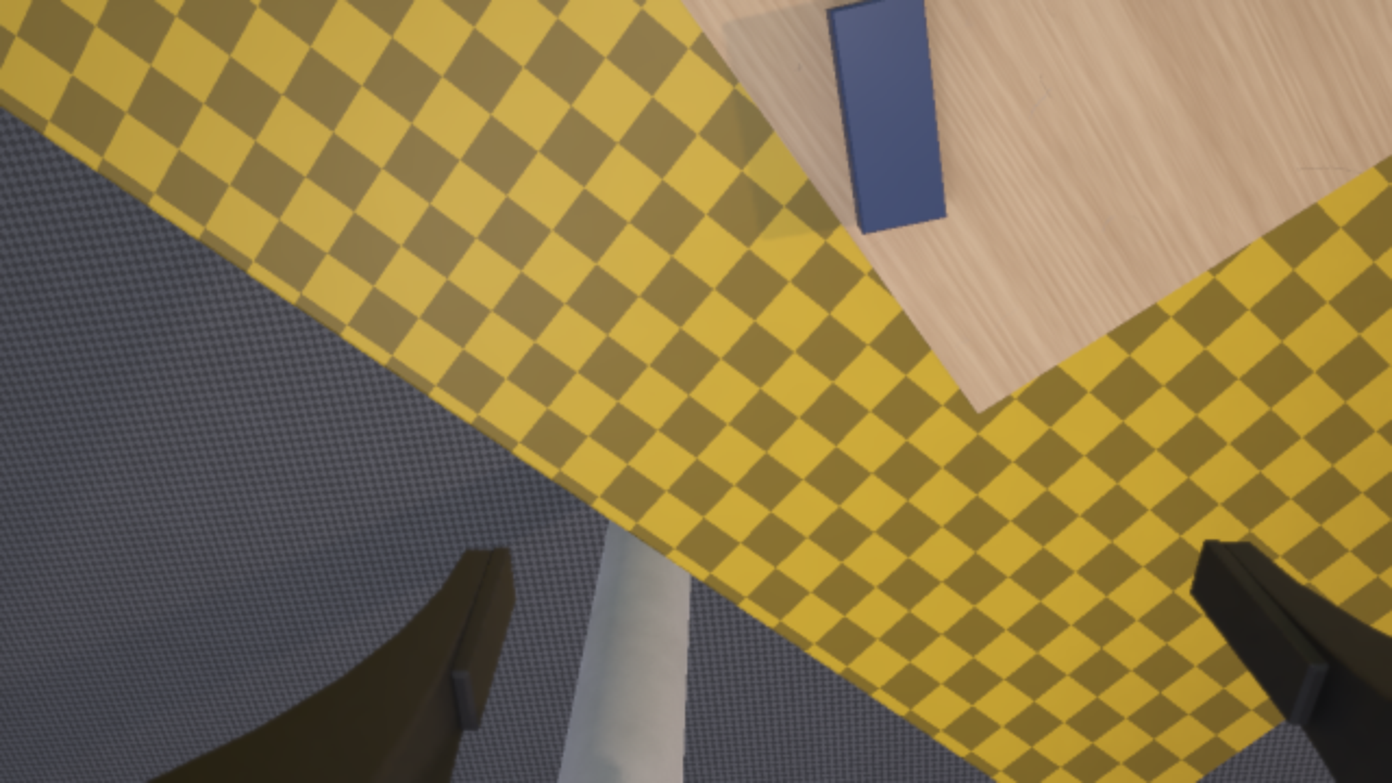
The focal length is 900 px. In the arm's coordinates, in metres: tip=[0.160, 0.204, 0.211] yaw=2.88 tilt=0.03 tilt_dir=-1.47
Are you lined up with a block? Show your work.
Block: pixel (888, 112)
Where the gripper would land: (760, 181)
Offset right in the picture: about 0.038 m
Offset up in the picture: about 0.024 m
Picture right, in the arm's axes = (cos(yaw), sin(yaw)) = (cos(2.88), sin(2.88)) = (-0.966, 0.259)
Picture up, in the arm's axes = (-sin(yaw), cos(yaw)) = (-0.259, -0.966)
Move = offset right * picture right + offset up * picture up = 0.038 * (-0.966, 0.259) + 0.024 * (-0.259, -0.966) = (-0.043, -0.013) m
Goal = tip + move = (0.160, 0.204) + (-0.043, -0.013) = (0.117, 0.191) m
Distance to move = sqrt((-0.043)^2 + (-0.013)^2) = 0.045 m
Lined up (within 0.02 m)? 0.045 >= 0.02, so no
